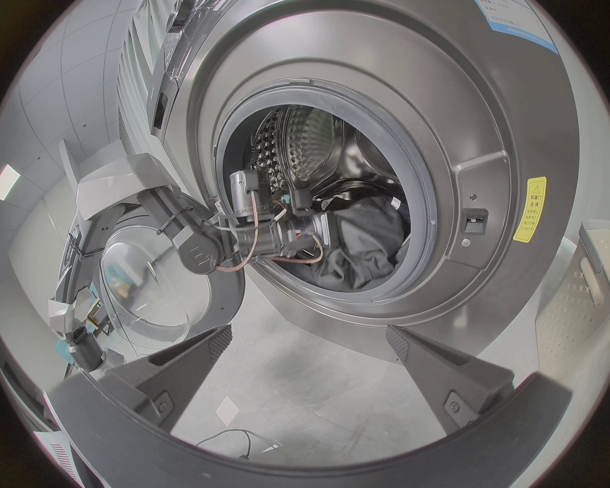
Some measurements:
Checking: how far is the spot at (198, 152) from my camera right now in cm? 23 centimeters.
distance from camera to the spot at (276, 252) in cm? 22 centimeters.
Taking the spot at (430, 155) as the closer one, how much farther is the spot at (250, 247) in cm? 11 centimeters.
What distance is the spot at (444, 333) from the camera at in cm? 19 centimeters.
